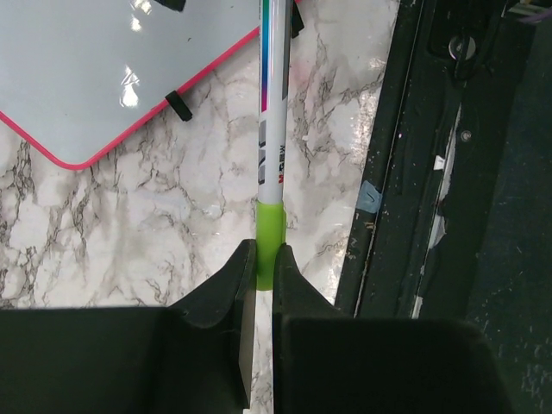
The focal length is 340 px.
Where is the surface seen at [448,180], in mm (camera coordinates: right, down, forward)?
(195, -35, 386)

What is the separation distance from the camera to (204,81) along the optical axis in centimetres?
37.6

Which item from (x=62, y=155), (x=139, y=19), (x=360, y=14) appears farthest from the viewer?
(x=360, y=14)

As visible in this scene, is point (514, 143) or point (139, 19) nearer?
point (139, 19)

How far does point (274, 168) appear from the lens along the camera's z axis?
0.411ft

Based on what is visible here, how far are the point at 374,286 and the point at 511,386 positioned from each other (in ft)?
1.260

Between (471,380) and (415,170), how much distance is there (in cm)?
39.0

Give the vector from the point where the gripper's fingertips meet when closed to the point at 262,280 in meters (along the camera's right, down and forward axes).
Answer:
(0.000, 0.010, -0.008)

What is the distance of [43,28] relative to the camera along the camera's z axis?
0.963 feet

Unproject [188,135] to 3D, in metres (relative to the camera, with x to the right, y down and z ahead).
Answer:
(-0.101, -0.085, 0.379)

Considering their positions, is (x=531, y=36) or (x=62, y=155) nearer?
(x=62, y=155)

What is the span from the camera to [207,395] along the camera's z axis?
0.065 metres

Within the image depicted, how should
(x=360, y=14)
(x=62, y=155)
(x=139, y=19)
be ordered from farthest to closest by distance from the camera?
(x=360, y=14)
(x=62, y=155)
(x=139, y=19)

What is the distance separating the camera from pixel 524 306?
39.5 centimetres

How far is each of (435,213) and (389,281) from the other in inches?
3.73

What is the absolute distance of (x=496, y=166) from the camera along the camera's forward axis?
0.385 meters

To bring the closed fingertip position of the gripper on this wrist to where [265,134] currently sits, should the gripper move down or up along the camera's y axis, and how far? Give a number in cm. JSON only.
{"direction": "up", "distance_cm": 4.6}

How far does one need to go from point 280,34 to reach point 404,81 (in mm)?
325

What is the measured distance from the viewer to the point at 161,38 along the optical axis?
1.066 ft

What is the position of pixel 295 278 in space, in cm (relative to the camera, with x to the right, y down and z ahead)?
(0.5, 2.0, 10.2)

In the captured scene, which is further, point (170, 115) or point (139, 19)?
point (170, 115)

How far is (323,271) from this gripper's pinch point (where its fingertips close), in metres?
0.253

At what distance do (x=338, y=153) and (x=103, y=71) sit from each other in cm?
25.4

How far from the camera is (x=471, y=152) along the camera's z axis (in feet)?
1.258

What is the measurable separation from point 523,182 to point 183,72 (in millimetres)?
399

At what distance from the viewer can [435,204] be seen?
38.8 cm

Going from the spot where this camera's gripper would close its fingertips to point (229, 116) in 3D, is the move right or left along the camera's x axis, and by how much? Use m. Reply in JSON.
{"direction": "left", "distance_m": 0.048}
